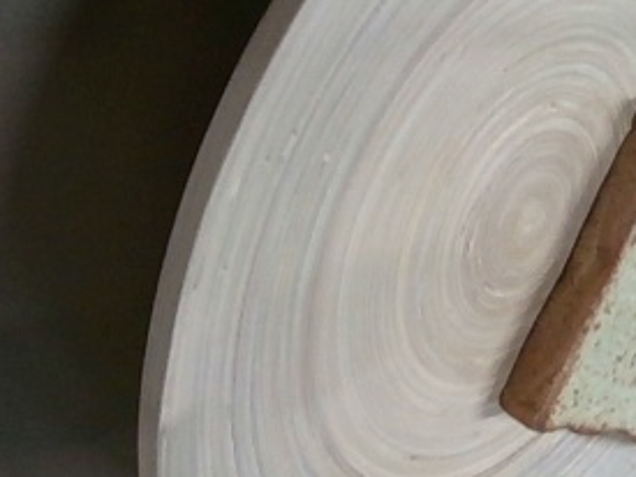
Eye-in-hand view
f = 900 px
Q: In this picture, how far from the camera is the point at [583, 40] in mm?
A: Around 256 millimetres.
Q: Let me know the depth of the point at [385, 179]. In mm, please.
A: It's roughly 222 millimetres from the lens.
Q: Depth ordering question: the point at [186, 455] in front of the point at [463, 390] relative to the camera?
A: yes
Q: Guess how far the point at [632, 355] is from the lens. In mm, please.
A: The camera is 308 millimetres from the point at [632, 355].
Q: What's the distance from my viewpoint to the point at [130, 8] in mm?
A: Maybe 174 millimetres.
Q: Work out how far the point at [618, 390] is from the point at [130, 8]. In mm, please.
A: Best guess: 220 millimetres.
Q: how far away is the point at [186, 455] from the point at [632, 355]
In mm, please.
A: My estimate is 183 millimetres.
